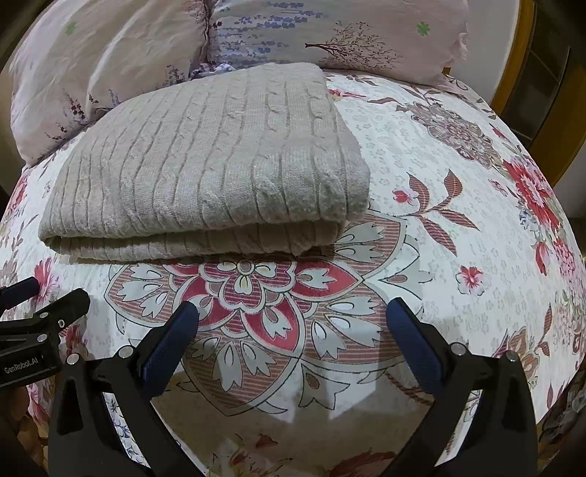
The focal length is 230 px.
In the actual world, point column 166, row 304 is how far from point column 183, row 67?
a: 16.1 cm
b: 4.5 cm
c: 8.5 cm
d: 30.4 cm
d
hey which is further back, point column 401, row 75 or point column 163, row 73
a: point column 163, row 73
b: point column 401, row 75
b
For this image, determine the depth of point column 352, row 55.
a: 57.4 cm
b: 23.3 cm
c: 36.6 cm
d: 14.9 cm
b
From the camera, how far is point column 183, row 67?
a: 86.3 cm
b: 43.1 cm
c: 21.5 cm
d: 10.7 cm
c
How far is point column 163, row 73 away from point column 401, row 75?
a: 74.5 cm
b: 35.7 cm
b
